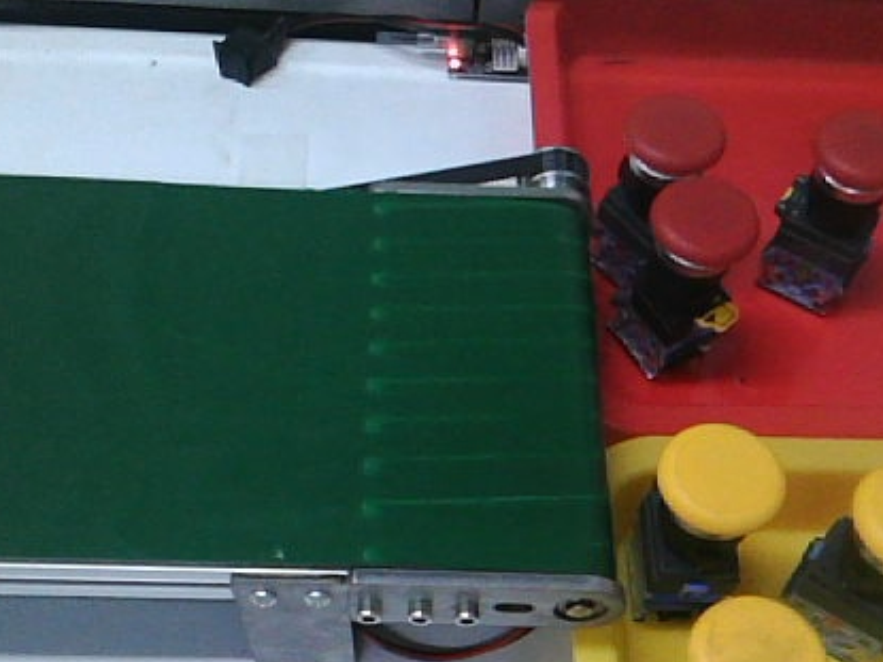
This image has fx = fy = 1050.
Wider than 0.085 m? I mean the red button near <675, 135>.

no

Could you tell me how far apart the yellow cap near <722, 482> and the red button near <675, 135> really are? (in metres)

approx. 0.147 m

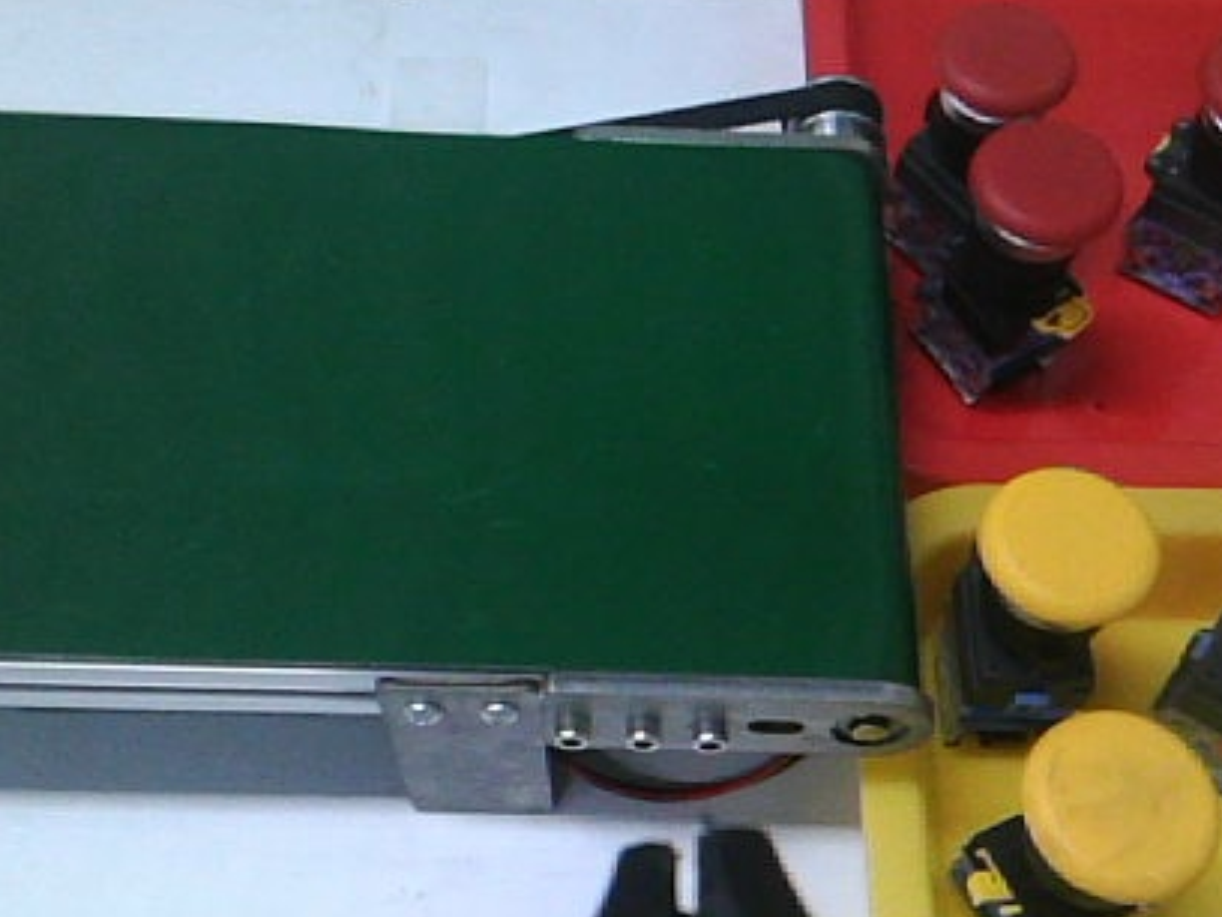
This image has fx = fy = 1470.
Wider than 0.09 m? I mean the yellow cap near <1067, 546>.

no

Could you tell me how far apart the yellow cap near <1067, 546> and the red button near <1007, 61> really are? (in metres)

approx. 0.146 m

